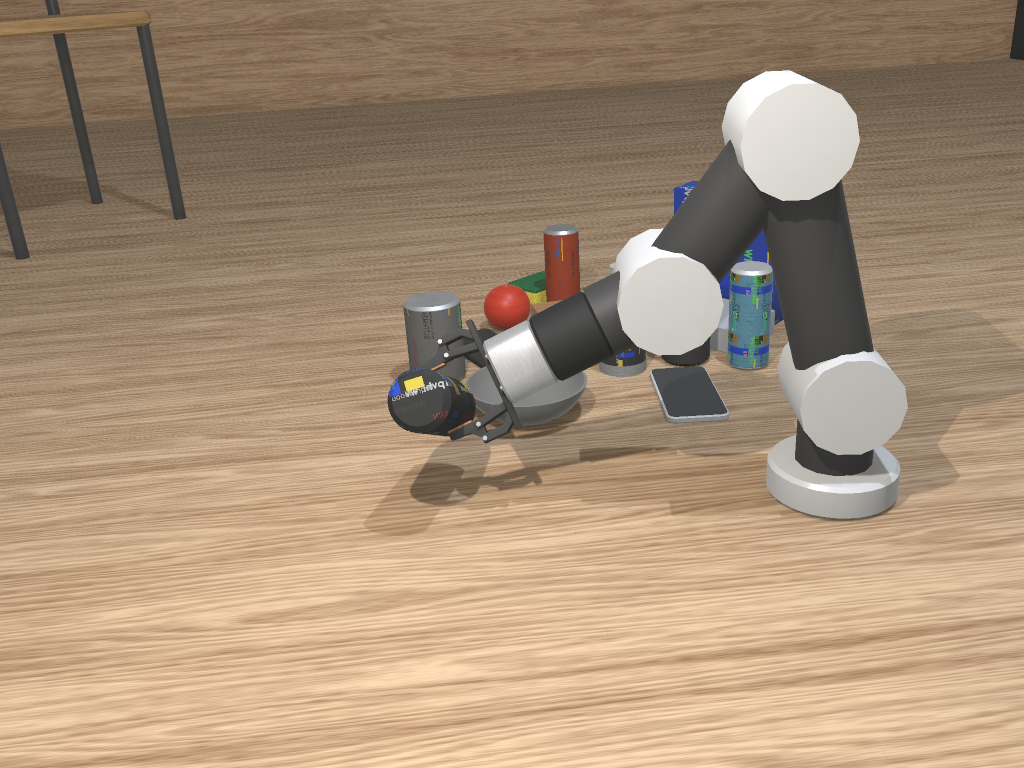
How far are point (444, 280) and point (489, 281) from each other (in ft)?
0.271

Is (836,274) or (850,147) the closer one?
(850,147)

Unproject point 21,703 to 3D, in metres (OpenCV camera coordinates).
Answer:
(-0.377, 0.245, 0.739)

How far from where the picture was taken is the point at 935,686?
700mm

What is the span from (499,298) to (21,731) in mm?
870

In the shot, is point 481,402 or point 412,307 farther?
point 412,307

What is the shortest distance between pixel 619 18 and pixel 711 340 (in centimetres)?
321.2

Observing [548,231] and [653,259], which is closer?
[653,259]

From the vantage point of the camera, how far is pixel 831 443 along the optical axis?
0.888m

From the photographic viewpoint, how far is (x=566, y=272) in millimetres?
1457

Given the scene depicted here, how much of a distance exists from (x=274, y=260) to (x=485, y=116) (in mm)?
1915

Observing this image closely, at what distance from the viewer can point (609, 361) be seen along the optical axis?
49.43 inches

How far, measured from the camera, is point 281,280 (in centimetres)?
175.8

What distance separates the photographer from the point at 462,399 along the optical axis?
933 mm

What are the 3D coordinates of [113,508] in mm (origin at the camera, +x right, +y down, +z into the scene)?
(-419, 131, 1012)

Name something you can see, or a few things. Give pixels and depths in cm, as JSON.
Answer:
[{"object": "can", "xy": [561, 261], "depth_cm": 145.0}]

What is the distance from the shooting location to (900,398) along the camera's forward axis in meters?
0.867

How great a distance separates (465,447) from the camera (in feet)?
3.595
